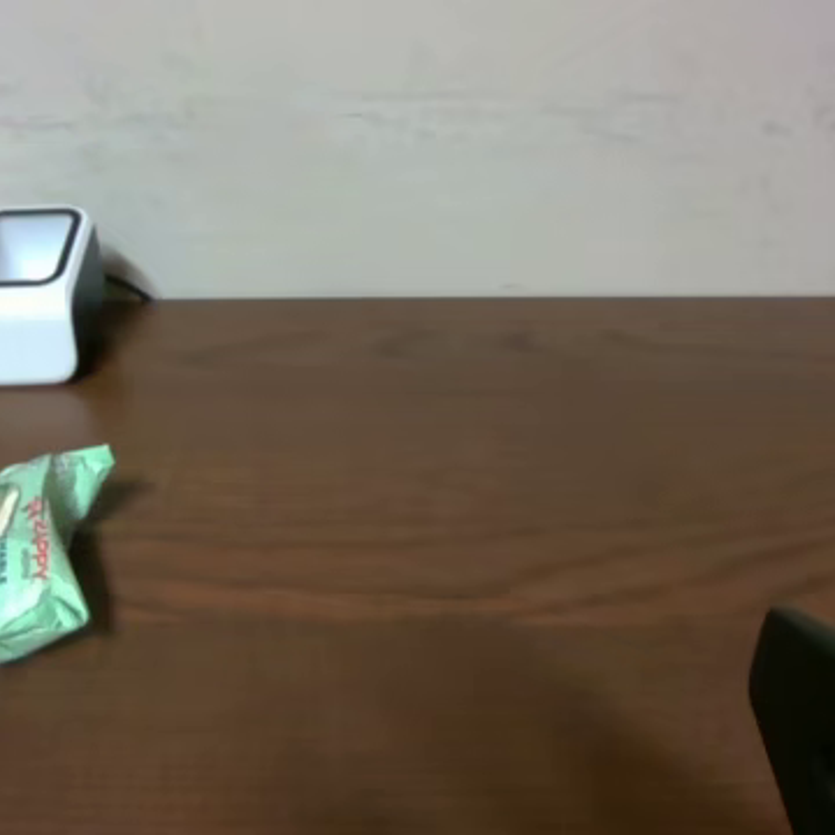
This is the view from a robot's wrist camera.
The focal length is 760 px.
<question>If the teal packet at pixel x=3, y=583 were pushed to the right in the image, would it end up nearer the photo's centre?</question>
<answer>yes</answer>
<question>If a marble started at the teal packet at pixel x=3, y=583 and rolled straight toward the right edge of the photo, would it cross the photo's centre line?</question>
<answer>yes</answer>
